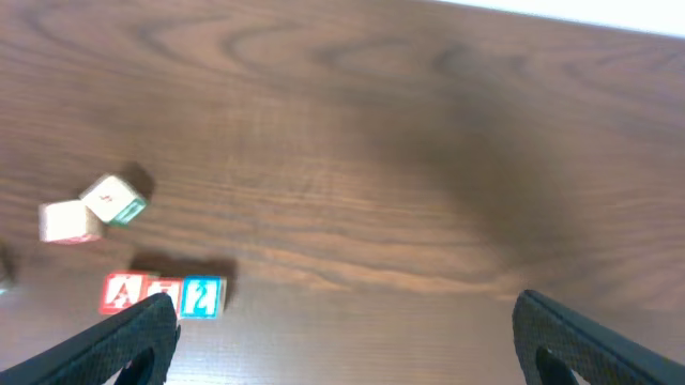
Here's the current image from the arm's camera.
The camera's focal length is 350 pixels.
<question>Judging by the image, how wide do you think the cube at (110, 198) is? Report lengths in centimetres. Tell me briefly.</question>
<answer>4.3 cm, roughly.</answer>
<question>Say the depth of the cube at (110, 198). Report lengths in centimetres. Tell me briefly.</question>
<answer>Approximately 29.4 cm.</answer>
<question>Let me know the depth of the green-edged block. Report lengths in centimetres. Tell me briefly.</question>
<answer>30.9 cm.</answer>
